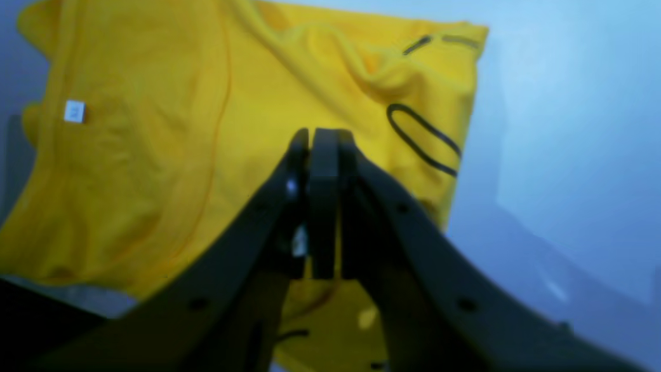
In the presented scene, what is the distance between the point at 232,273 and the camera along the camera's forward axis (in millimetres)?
64

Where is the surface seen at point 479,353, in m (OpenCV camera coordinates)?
(0.021, 0.023, 0.049)

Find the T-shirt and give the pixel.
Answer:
[177, 137]

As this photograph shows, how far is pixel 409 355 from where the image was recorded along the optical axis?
7.1cm

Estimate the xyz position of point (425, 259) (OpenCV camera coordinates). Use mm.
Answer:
(18, 14, 66)

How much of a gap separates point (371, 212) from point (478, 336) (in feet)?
0.12

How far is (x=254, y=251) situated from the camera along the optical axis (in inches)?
2.72

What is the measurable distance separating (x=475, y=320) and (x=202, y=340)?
41 mm

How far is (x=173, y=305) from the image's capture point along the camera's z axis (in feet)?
0.19

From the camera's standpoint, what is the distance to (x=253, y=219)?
7.8cm

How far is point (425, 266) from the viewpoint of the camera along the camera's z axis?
0.06 metres

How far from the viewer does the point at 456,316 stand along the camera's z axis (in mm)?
54

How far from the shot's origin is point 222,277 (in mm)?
63
